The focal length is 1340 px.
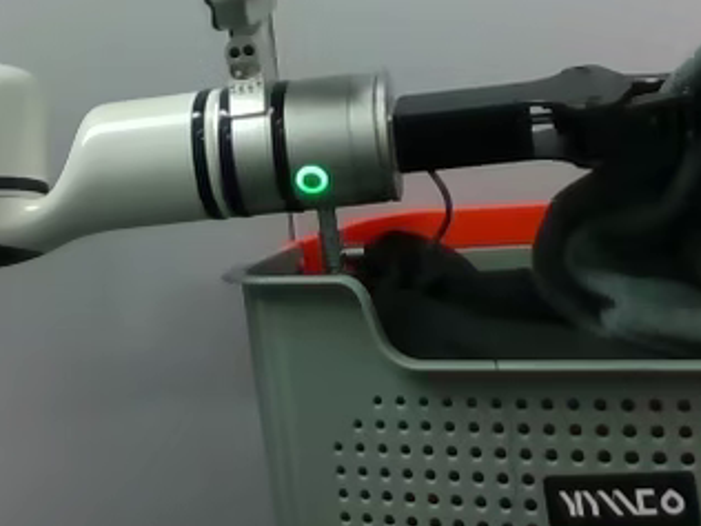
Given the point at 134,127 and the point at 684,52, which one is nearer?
the point at 134,127

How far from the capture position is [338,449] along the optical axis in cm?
58.6

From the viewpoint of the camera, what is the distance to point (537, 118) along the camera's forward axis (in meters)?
0.548

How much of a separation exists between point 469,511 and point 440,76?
32.3cm

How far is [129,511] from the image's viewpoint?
796mm

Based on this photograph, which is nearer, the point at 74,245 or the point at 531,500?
the point at 531,500

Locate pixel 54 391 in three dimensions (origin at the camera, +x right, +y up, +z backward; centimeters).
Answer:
(-17.2, -7.5, -78.0)

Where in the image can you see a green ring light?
(313, 180)

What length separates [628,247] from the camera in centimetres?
56.0

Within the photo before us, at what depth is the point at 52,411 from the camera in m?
0.781

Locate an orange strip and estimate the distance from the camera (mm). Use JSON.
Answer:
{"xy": [504, 225], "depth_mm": 808}

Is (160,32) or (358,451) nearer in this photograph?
(358,451)

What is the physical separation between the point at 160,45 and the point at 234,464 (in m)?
0.252

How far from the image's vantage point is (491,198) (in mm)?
822

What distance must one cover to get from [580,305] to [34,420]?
1.172ft

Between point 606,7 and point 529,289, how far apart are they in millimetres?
276

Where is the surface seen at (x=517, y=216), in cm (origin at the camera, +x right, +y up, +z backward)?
(10.0, 2.8, -80.6)

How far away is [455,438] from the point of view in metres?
0.558

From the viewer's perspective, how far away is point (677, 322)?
0.541 m
